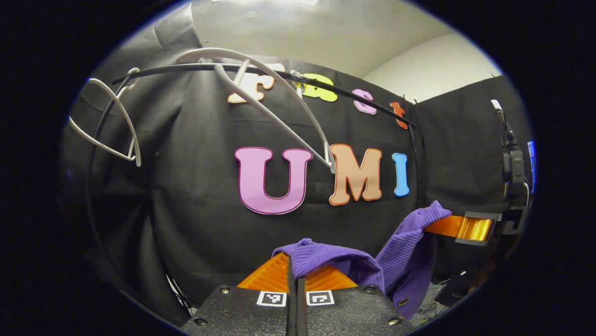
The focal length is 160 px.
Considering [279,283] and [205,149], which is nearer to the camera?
[279,283]

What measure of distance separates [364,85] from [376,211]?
910mm

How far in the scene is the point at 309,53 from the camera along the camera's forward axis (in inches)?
61.38

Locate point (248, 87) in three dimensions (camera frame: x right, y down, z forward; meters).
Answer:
(-0.226, -0.425, 0.633)

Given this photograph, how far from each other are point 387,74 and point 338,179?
189.3 cm

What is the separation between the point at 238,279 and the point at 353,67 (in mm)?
2648

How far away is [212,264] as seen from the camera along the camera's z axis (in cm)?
40.8

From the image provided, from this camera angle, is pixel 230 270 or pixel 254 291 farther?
pixel 230 270

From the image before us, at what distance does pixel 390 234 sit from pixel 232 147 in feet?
2.797

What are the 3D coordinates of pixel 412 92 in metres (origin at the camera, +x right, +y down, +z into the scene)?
(1.139, -0.866, 1.121)

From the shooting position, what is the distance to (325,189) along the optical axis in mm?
598

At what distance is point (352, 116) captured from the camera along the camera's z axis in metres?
0.746

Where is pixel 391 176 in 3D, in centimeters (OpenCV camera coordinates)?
(47.7, 4.3, 71.5)

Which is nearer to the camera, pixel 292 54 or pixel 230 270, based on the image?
pixel 230 270

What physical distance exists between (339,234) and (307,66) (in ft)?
3.447

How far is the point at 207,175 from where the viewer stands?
0.488 m

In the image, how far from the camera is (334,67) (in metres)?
1.779

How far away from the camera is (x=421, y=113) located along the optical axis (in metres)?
0.942

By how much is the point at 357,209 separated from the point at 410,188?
414mm

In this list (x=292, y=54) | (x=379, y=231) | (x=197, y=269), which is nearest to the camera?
(x=197, y=269)

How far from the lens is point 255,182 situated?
539 millimetres

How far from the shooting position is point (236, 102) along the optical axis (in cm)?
60.0

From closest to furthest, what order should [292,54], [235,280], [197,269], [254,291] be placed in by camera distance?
[254,291] → [197,269] → [235,280] → [292,54]
